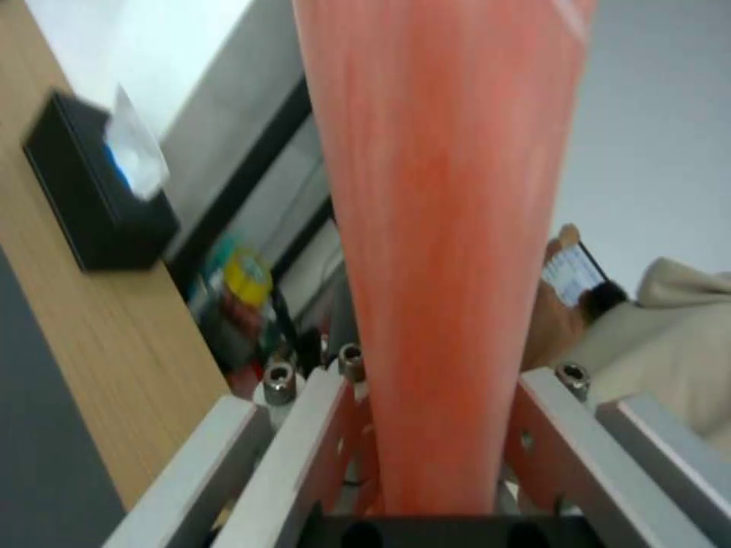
Query: What's the distance to the spot at pixel 186,81 from the camera position? Round it. Use a full sentence.
Result: The distance between the camera and the spot at pixel 186,81 comes out to 27 inches.
Query: In terms of depth, which comes first from the camera: the spot at pixel 68,227 or the spot at pixel 712,220? Answer in a sentence.
Result: Of the spot at pixel 68,227 and the spot at pixel 712,220, nearest the camera position is the spot at pixel 68,227.
Query: What is the direct line distance between the spot at pixel 186,81 and the spot at pixel 701,378? Round it. Answer in a sentence.
Result: The spot at pixel 186,81 and the spot at pixel 701,378 sit about 39 inches from each other.
Query: Report the depth value at the spot at pixel 605,339. Round it. Answer in a sentence.
Result: The distance between the lens and the spot at pixel 605,339 is 32 inches.
Query: The spot at pixel 650,43 nearer to the lens than the spot at pixel 701,378? Yes or no?
Result: no
Query: I'm wondering how far the spot at pixel 605,339 is from the spot at pixel 650,43. Round it. Answer in a sentence.
Result: The real-world distance between the spot at pixel 650,43 and the spot at pixel 605,339 is approximately 88 inches.
